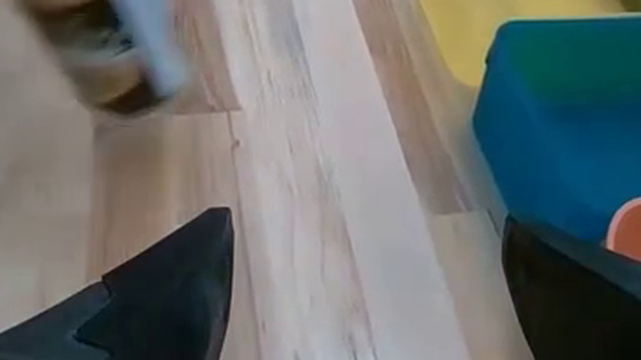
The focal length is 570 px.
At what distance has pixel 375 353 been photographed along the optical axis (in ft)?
0.903

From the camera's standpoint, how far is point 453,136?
0.355 metres

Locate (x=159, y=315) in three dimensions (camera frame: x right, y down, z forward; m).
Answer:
(-0.019, 0.016, 0.069)

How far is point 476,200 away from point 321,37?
0.154 meters

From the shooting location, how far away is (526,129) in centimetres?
29.6

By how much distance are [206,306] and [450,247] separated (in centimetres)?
24.2

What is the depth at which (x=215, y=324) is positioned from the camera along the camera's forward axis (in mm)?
92

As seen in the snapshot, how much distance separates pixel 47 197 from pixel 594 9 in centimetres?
41.6

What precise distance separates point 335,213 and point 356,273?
0.037 metres

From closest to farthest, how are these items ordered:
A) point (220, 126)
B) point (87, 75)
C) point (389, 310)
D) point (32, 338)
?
1. point (32, 338)
2. point (87, 75)
3. point (389, 310)
4. point (220, 126)

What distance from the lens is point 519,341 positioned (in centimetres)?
28.8

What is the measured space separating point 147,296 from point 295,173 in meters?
0.255

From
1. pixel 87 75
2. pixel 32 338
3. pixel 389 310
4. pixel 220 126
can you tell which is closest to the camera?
pixel 32 338

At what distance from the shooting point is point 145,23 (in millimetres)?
229

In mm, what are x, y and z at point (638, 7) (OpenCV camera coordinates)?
(247, -134, 428)

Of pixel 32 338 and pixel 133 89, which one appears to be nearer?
pixel 32 338

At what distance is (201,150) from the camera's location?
324mm

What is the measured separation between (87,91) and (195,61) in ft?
0.368

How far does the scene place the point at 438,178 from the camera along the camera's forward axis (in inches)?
13.22

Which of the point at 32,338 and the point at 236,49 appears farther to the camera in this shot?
the point at 236,49

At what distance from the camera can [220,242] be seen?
91 mm

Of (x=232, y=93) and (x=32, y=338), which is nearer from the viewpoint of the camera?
(x=32, y=338)

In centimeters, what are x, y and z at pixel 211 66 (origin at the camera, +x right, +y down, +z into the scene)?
(-7.0, -7.3, 35.9)
